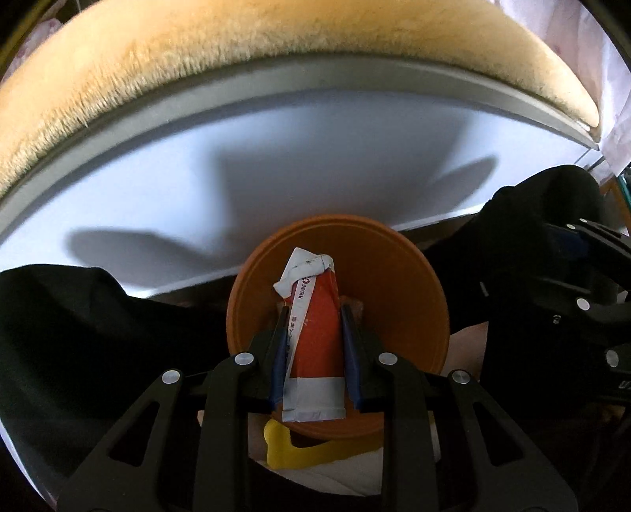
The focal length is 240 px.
Q1. The spot at x=246, y=370 vs the orange bowl at x=402, y=299, which is nearer the lens?
A1. The spot at x=246, y=370, I think.

Q2. How far is the white side panel at x=316, y=166 from where the picture was taken? Roughly is fine.
A2. Depth: 21 centimetres.

Q3. Would the spot at x=385, y=137 be farther from the viewpoint than the spot at x=261, y=383? Yes or no?
A3. yes

